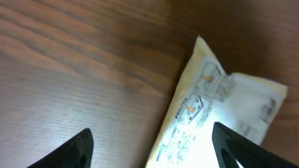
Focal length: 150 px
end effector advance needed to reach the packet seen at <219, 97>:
0.079m
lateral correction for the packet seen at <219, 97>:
right
